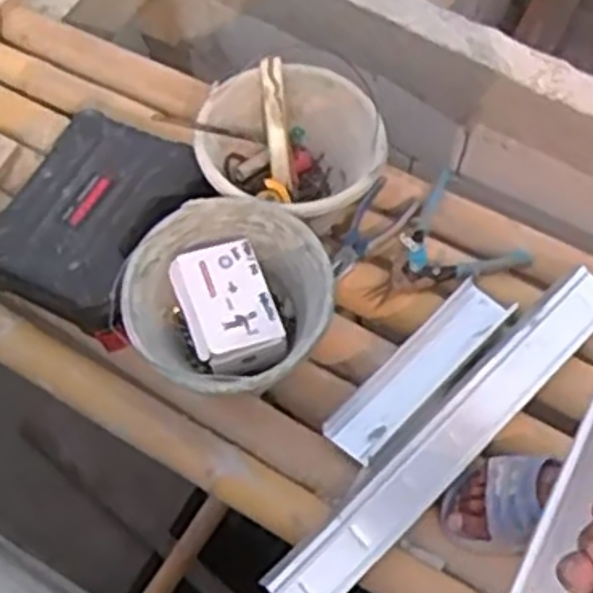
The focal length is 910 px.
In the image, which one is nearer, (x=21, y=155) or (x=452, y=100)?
(x=21, y=155)

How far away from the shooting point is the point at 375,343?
4.041 ft

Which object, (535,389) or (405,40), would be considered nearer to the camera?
(535,389)

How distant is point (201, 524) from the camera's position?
241.7cm

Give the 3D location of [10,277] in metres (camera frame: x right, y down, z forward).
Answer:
(-0.373, -0.025, 1.182)

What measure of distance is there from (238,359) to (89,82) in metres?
0.589

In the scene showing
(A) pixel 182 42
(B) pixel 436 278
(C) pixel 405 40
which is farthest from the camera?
(A) pixel 182 42

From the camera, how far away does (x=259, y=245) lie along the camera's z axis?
46.69 inches

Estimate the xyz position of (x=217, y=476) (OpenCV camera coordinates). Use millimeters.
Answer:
(-101, 231, 1159)

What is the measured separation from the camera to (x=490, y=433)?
113.2cm

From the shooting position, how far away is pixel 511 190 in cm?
171.9

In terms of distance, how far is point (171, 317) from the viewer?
3.920 feet

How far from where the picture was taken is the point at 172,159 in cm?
123.0

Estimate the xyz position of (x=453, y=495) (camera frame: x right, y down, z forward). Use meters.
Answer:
(0.193, 0.244, 1.106)

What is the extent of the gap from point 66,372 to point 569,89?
3.085 ft

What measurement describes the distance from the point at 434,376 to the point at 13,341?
0.571m

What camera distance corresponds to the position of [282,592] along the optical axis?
3.413 feet

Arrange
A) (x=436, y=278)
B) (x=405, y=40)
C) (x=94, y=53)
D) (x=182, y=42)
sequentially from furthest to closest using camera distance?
(x=182, y=42)
(x=405, y=40)
(x=94, y=53)
(x=436, y=278)

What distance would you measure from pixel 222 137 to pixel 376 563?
607 mm

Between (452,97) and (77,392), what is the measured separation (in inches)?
33.88

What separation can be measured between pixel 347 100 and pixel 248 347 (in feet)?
1.281

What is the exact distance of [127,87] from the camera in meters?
1.453

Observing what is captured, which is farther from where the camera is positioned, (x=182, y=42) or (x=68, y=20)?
(x=182, y=42)
